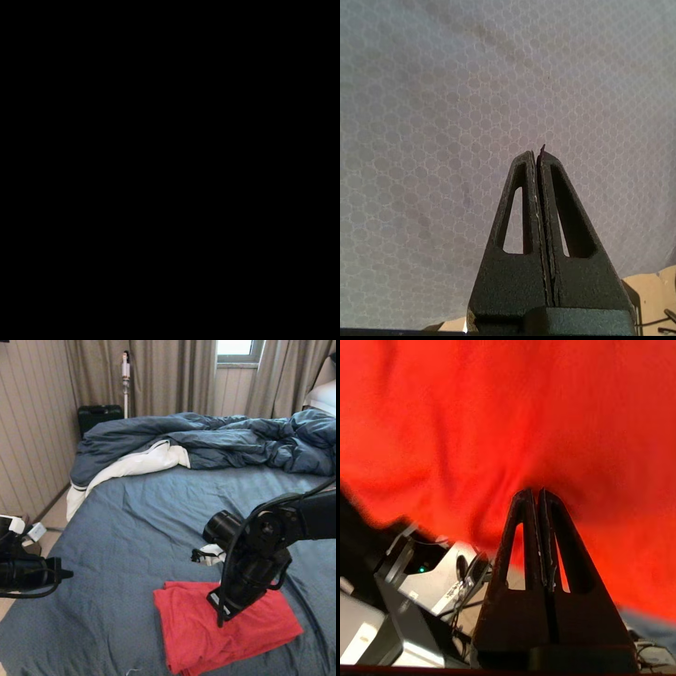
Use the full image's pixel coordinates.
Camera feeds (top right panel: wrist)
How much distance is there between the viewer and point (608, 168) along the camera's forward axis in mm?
229

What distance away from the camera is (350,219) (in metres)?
0.157

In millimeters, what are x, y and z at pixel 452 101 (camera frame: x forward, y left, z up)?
(176, 32, 38)

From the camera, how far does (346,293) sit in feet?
0.527

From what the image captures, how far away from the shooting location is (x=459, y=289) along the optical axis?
0.187m

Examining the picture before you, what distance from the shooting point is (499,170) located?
0.629 ft

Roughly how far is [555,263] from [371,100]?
0.426ft

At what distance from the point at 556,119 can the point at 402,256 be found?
129 millimetres

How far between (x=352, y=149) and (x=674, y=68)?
9.67 inches

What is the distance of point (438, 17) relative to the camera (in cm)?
17.3

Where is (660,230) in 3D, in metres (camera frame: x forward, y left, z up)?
(0.263, -0.132, -0.054)

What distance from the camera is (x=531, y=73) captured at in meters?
0.198

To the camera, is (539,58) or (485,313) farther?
(539,58)

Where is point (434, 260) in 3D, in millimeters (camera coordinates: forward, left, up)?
(177, 43, -54)

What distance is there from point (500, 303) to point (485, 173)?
122mm

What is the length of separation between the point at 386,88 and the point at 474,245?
10.3 cm

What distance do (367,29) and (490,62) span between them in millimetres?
69

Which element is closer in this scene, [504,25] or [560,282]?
[560,282]

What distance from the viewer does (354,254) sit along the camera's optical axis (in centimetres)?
16.0

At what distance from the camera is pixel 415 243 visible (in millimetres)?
171
